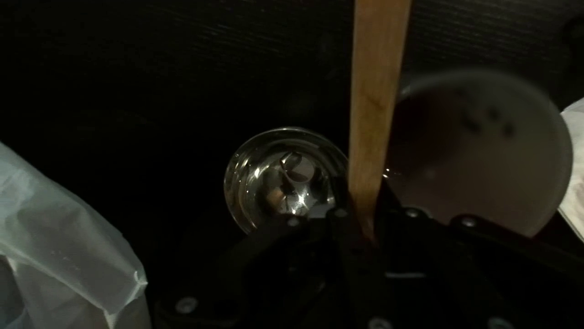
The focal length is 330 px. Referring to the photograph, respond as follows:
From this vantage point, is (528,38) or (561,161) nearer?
(561,161)

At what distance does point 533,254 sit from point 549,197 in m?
0.057

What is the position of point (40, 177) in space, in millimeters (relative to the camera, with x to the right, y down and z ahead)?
(-113, 5, 149)

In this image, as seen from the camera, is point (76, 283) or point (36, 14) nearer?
point (76, 283)

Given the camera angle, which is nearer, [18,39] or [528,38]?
[528,38]

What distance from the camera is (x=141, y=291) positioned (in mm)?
174

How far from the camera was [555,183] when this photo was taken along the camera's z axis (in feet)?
0.468

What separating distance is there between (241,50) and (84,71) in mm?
169

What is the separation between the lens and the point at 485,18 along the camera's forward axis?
0.919ft

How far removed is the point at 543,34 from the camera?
0.912 ft

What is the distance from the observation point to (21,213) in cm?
13.5

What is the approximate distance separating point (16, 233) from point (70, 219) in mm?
22

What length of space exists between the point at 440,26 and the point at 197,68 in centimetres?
22.6

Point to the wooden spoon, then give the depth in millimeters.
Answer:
[376, 92], 117 millimeters

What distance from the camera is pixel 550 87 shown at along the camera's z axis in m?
0.291

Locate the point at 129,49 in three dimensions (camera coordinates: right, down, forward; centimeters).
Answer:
(-16.3, -11.5, 33.1)

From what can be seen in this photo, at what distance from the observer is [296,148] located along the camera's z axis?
31.1cm

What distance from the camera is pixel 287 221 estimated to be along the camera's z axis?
119 mm
